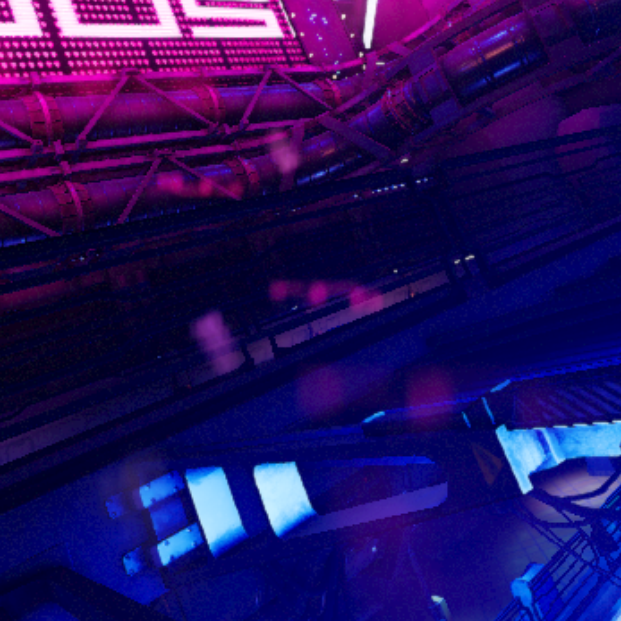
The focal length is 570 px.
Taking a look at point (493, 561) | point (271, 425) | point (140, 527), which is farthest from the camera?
point (493, 561)

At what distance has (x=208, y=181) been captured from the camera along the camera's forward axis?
1466 cm

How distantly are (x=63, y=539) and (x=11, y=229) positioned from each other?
10969 mm

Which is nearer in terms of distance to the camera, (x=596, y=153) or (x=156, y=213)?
(x=156, y=213)

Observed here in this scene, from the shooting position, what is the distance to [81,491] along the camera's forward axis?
2.83 meters

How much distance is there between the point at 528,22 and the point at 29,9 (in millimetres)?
13492

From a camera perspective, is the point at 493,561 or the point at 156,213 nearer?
the point at 156,213

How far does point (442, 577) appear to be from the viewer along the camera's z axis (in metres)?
19.8

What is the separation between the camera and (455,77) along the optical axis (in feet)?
46.5

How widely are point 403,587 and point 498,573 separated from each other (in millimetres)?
2863

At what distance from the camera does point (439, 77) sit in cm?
1411

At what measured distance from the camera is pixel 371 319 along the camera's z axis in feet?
31.1

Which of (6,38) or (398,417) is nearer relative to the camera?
(398,417)

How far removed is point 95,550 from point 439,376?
7.50 feet

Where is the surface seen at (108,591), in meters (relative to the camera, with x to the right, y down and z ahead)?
(-0.69, 0.92, 2.01)

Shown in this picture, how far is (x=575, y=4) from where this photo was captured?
43.8ft

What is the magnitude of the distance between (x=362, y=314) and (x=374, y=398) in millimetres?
16671

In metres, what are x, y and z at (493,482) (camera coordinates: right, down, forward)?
(0.36, 0.33, 1.25)

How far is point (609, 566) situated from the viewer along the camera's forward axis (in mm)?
16291

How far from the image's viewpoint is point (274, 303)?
63.3 feet

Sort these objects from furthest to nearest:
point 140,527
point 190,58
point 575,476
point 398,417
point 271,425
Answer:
point 575,476 → point 190,58 → point 271,425 → point 140,527 → point 398,417

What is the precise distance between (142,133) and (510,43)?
9728 mm

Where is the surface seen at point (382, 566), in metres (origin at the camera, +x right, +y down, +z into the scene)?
(0.74, 2.75, 6.89)
